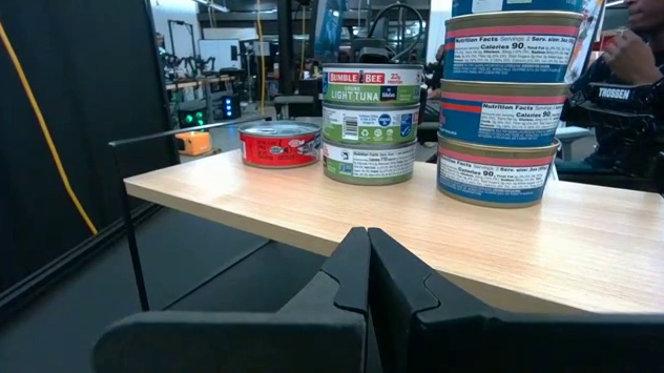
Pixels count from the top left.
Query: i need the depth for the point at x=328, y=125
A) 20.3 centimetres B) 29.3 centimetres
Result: B
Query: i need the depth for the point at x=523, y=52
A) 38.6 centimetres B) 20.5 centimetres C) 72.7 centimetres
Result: B
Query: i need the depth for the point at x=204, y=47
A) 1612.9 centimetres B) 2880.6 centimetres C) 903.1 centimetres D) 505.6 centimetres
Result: D
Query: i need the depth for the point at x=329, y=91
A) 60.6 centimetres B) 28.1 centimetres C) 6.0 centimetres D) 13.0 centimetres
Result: B
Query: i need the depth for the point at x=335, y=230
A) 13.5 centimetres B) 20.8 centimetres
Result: B
